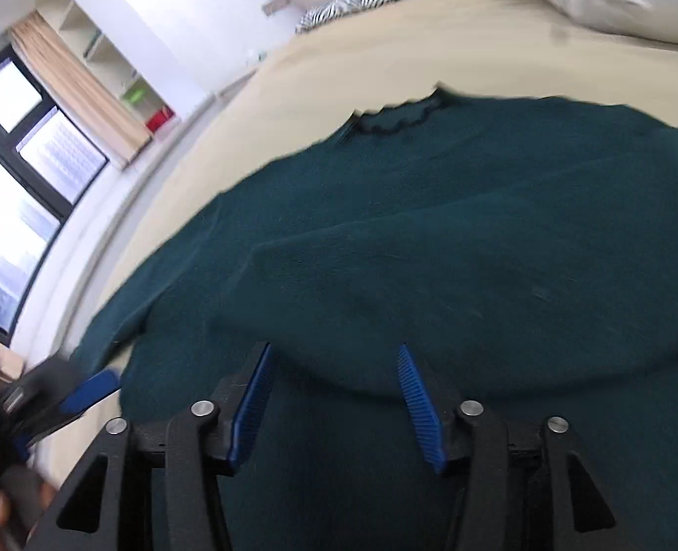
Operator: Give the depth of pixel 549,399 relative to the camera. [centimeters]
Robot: 8.2 cm
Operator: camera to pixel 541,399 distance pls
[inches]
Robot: 3.3 in
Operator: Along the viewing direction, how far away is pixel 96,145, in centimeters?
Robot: 153.7 cm
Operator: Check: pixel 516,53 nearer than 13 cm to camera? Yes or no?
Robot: No
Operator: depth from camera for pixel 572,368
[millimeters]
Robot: 82 mm
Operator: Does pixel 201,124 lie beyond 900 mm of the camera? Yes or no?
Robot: Yes
